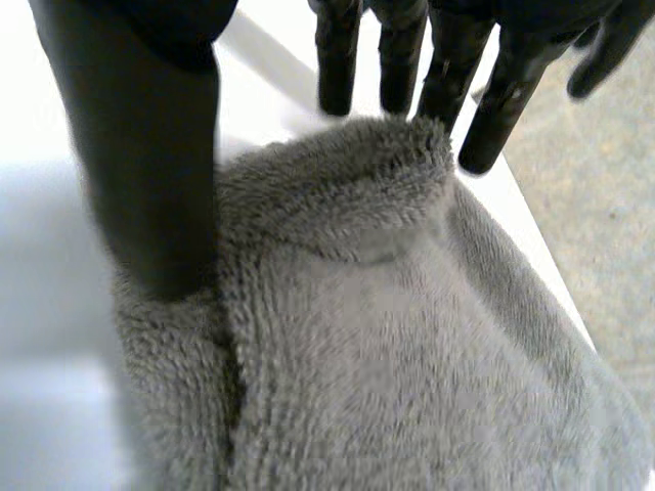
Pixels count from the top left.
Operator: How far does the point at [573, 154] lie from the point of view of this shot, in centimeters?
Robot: roughly 65.9 cm
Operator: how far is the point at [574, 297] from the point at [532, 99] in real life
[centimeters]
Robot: roughly 37.2 cm
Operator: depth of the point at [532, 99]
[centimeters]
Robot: roughly 73.9 cm
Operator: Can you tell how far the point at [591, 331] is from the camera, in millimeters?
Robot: roughly 575 mm
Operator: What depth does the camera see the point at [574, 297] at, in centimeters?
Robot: roughly 60.2 cm
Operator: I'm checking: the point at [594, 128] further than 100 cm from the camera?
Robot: nope
